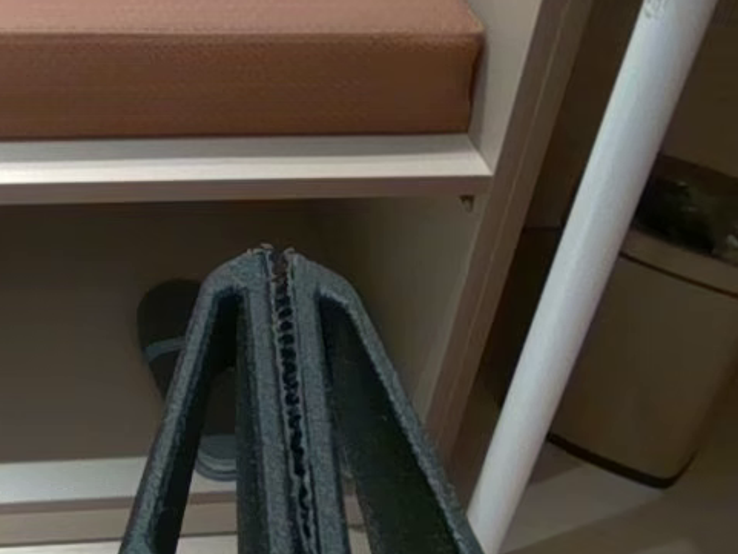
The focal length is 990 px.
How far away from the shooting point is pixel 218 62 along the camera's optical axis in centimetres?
72.5

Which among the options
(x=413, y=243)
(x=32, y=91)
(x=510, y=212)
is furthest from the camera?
(x=413, y=243)

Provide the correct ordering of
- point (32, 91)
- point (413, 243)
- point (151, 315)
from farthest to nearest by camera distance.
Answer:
point (151, 315) → point (413, 243) → point (32, 91)

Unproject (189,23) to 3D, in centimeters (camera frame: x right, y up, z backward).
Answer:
(-13.1, 18.1, -71.1)

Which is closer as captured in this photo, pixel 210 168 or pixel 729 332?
pixel 210 168

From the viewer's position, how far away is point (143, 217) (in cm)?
124.2

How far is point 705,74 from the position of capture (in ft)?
4.66

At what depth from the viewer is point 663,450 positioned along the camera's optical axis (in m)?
1.10

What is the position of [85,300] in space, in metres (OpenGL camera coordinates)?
(-0.329, -0.026, -1.111)

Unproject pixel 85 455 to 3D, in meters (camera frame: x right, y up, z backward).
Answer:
(-0.282, -0.176, -0.946)

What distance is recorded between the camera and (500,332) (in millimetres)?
1166

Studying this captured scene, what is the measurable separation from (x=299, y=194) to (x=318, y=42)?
0.11 metres

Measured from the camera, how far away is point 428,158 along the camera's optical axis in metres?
0.78

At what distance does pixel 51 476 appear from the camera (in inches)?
36.08

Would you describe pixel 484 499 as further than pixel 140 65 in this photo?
Yes

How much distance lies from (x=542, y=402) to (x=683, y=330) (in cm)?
27.6

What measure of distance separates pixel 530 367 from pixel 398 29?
0.894ft

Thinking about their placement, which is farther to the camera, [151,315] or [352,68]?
[151,315]

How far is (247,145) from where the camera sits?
75.9 cm

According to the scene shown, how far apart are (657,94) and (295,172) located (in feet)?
0.81

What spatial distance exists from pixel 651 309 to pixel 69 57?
61.7 centimetres

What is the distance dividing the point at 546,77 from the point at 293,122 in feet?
0.60

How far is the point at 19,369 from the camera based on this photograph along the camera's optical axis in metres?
1.02
